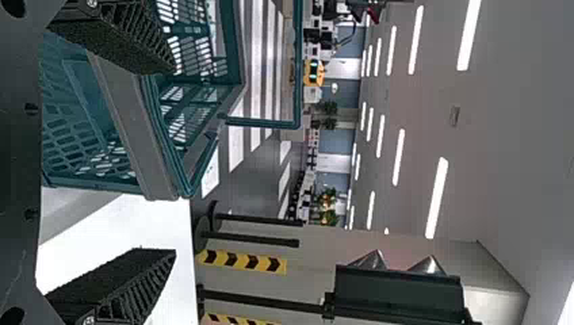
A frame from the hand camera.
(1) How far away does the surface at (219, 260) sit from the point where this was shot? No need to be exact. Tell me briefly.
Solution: The surface at (219, 260) appears at a camera distance of 256 centimetres.
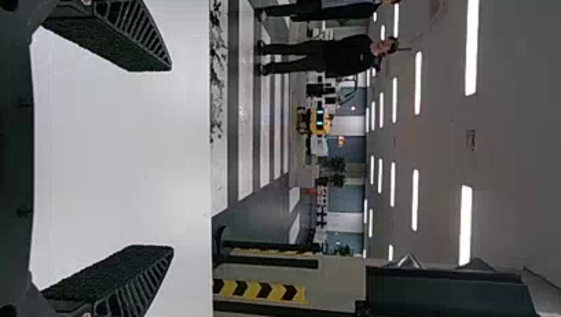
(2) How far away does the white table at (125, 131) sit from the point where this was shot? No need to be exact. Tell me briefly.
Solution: The white table at (125, 131) appears at a camera distance of 37 centimetres.
